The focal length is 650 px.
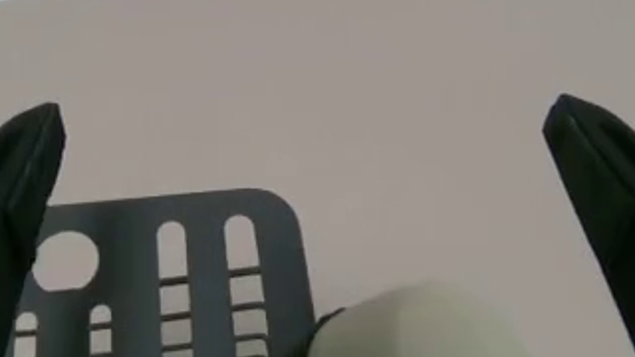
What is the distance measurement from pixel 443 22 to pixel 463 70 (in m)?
0.058

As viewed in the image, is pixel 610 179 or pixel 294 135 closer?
pixel 610 179

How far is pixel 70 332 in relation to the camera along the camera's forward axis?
14.5 centimetres

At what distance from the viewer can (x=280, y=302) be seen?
0.156 meters

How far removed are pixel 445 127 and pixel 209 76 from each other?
0.591 ft

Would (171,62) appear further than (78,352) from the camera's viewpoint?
Yes

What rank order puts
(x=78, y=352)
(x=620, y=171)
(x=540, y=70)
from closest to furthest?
(x=620, y=171) < (x=78, y=352) < (x=540, y=70)

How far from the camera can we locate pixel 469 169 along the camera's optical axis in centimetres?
44.7

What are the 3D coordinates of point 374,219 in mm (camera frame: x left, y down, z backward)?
(-34, 26, -417)

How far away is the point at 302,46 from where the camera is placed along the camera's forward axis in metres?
0.512

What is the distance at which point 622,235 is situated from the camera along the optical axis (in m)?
0.108

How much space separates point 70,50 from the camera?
0.492 m

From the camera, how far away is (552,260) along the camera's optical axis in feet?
1.342

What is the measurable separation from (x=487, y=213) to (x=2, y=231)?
368 millimetres

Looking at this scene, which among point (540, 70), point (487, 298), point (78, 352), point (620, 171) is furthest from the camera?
point (540, 70)

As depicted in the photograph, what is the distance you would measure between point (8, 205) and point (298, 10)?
469mm

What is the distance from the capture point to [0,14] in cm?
51.3

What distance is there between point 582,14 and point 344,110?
0.243 metres

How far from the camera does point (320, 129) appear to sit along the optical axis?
0.460 m

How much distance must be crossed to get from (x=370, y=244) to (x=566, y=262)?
0.121 metres

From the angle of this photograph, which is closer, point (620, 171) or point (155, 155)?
point (620, 171)

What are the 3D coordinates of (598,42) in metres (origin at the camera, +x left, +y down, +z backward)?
(-0.227, -0.111, -0.541)

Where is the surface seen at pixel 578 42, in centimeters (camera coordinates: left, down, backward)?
(-21.1, -11.1, -53.9)
